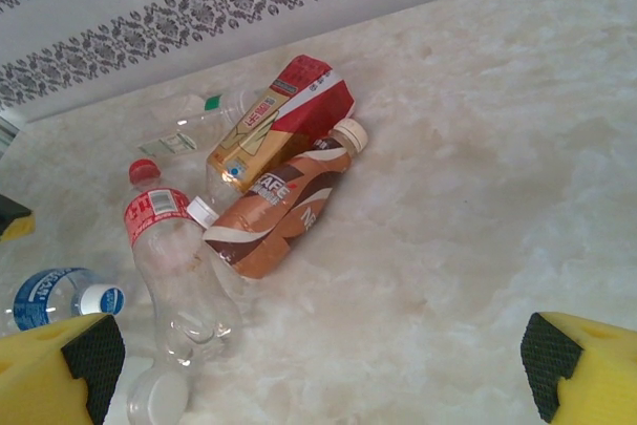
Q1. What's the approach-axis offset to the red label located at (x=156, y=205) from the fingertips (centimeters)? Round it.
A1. Something like 25 centimeters.

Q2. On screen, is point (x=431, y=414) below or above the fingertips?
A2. In the photo, point (x=431, y=414) is below the fingertips.

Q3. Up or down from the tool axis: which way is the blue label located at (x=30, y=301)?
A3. Shift down.

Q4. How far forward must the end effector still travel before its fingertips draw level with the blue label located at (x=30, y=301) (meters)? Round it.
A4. 0.21 meters in the pointing direction.

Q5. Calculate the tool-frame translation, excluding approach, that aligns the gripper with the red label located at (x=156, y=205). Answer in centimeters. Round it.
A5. It's 15 centimeters to the left and 11 centimeters down in the gripper's frame.

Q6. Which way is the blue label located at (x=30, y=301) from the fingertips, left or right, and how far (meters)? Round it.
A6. 0.25 meters to the left or so.

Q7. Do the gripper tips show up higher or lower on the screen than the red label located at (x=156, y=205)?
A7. The gripper tips are lower in the frame.

